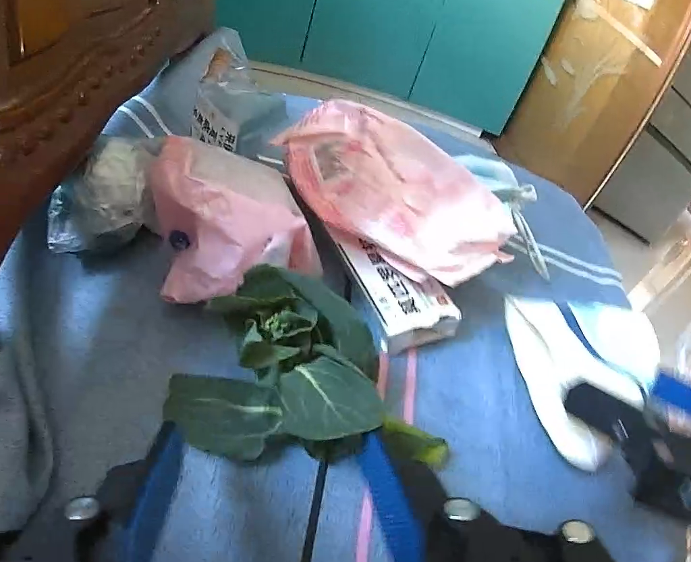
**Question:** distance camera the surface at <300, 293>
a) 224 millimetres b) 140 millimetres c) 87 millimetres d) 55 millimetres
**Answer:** b)

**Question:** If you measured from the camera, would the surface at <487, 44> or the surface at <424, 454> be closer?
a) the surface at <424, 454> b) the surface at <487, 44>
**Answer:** a)

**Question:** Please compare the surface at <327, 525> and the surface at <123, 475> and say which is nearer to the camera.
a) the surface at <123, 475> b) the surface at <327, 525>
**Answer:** a)

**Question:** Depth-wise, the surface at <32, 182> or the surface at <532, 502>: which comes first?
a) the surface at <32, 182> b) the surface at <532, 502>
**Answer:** a)

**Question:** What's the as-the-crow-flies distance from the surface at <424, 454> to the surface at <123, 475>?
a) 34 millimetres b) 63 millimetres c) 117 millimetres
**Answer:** c)

